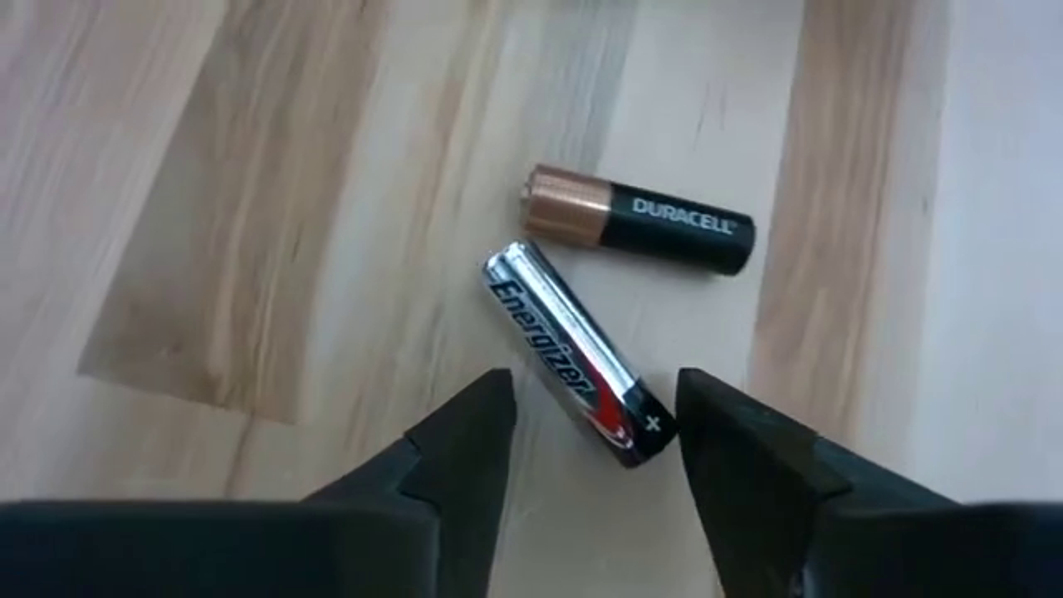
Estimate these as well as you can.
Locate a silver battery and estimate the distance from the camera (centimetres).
(x=578, y=352), 10.3 centimeters

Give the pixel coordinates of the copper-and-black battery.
(x=641, y=220)

